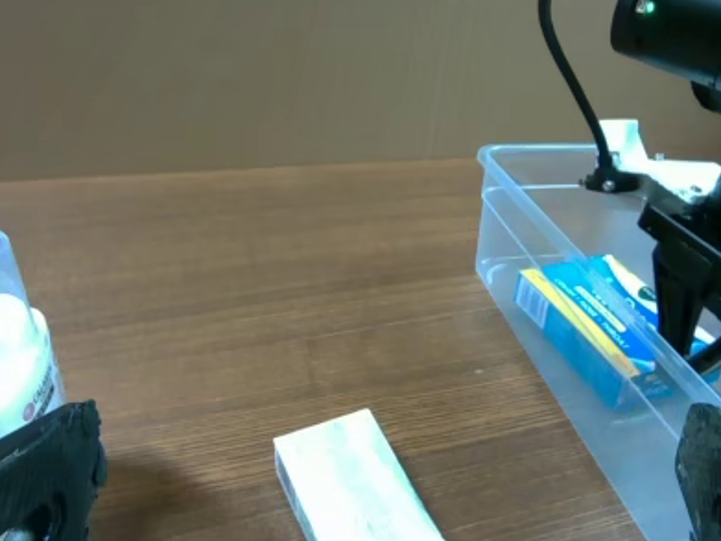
**Before grasping the white bottle located at (0,388), does the gripper need to go left?**
yes

**What's the camera depth reading for the white bottle located at (0,388)?**
roughly 20.8 cm

